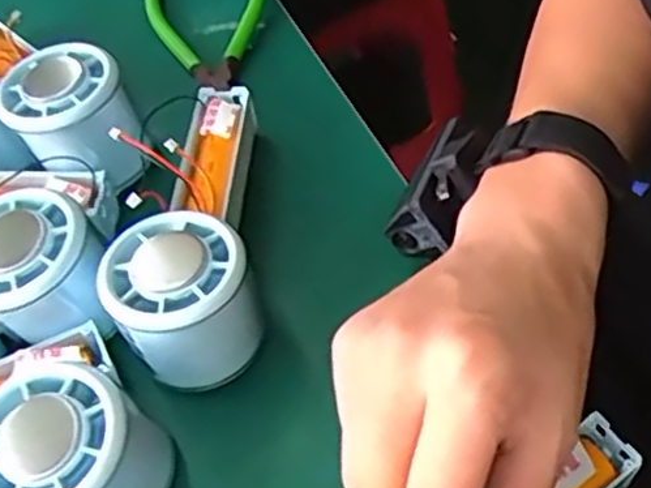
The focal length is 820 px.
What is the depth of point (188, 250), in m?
0.34
